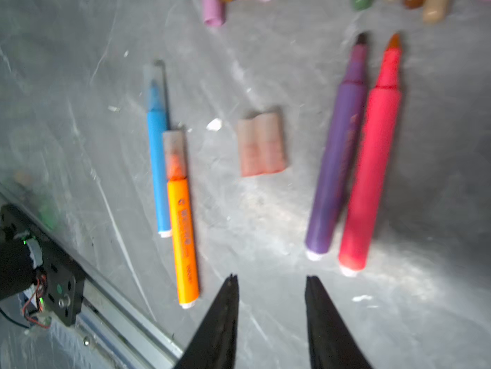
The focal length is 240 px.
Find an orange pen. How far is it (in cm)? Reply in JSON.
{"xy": [174, 138], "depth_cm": 18.8}
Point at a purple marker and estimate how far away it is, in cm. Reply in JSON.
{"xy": [351, 95], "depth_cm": 12.7}
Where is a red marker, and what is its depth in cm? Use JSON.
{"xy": [386, 95], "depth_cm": 11.9}
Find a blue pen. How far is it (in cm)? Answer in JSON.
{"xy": [152, 72], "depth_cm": 19.3}
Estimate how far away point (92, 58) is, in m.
0.245
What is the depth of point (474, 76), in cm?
11.4
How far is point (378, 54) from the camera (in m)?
0.131
